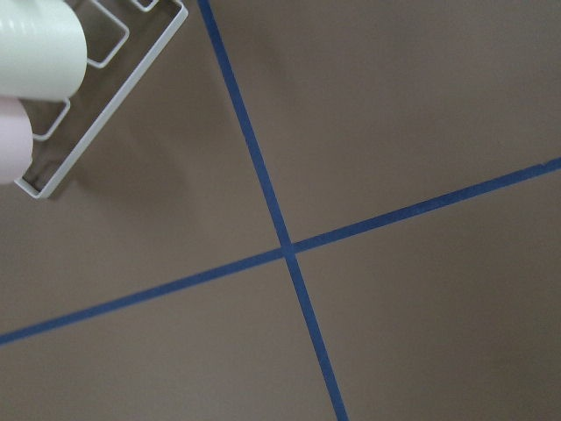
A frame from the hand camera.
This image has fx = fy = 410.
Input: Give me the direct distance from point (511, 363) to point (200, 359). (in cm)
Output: Somewhere around 27.7cm.
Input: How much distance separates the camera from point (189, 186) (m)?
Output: Depth: 0.370m.
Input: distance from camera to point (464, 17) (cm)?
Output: About 34.6cm from the camera.
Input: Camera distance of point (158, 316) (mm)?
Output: Close to 378mm.
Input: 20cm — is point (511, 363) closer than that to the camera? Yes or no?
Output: no
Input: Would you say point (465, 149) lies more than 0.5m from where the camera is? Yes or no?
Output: no
